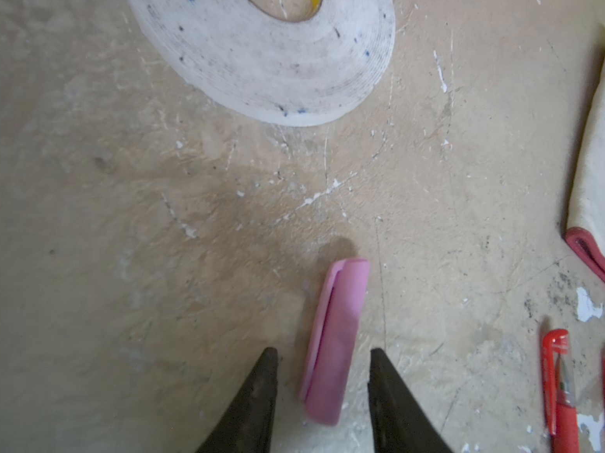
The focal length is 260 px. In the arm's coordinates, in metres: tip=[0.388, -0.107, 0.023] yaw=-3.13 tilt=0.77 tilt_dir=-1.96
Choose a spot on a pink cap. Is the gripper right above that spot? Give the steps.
Pink cap: at (335, 341)
Going straight down, the gripper lands at: (320, 368)
Offset right in the image ≈ 0.006 m
Offset up in the image ≈ 0.008 m
Image right, in the arm's axes = (cos(yaw), sin(yaw)) = (cos(-3.13), sin(-3.13)) = (-1.000, -0.012)
Image up, in the arm's axes = (-sin(yaw), cos(yaw)) = (0.012, -1.000)
Move = offset right * image right + offset up * image up = 0.006 * (-1.000, -0.012) + 0.008 * (0.012, -1.000) = (-0.006, -0.008) m
Target = tip + move = (0.388, -0.107) + (-0.006, -0.008) = (0.382, -0.115) m
Length of the move = sqrt((-0.006)^2 + (-0.008)^2) = 0.010 m
Lined up (within 0.02 m)? 0.010 < 0.02, so yes
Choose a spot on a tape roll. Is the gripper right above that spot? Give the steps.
Tape roll: at (274, 60)
Going straight down, the gripper lands at: (320, 368)
Offset right in the image ≈ -0.022 m
Offset up in the image ≈ 0.112 m
Image right, in the arm's axes = (cos(yaw), sin(yaw)) = (cos(-3.13), sin(-3.13)) = (-1.000, -0.012)
Image up, in the arm's axes = (-sin(yaw), cos(yaw)) = (0.012, -1.000)
Move = offset right * image right + offset up * image up = -0.022 * (-1.000, -0.012) + 0.112 * (0.012, -1.000) = (0.023, -0.112) m
Target = tip + move = (0.388, -0.107) + (0.023, -0.112) = (0.411, -0.219) m
Length of the move = sqrt(0.023^2 + (-0.112)^2) = 0.114 m
Lined up (within 0.02 m)? 0.114 >= 0.02, so no
